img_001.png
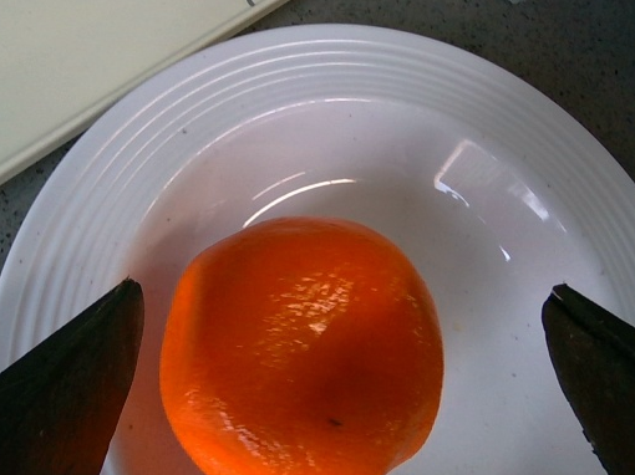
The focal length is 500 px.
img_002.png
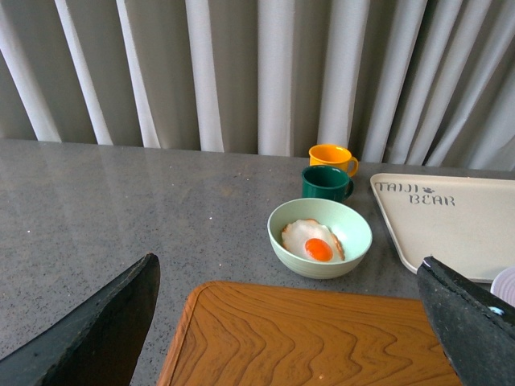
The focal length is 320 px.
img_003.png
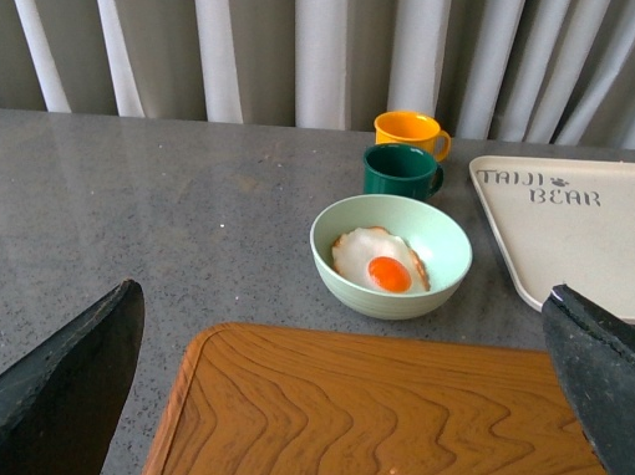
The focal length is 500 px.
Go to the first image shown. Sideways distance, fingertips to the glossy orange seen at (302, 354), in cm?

0.7 cm left, more or less.

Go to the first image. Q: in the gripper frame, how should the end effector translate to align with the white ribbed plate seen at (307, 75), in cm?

Correction is 0.4 cm left and 1.9 cm up.

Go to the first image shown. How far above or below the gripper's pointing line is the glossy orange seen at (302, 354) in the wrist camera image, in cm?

Approximately 1.1 cm down.

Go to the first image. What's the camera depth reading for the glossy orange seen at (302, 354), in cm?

Somewhere near 10.3 cm.

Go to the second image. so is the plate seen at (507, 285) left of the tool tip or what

no

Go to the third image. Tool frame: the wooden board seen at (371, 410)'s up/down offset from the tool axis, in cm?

That's 21.0 cm down, gripper frame.

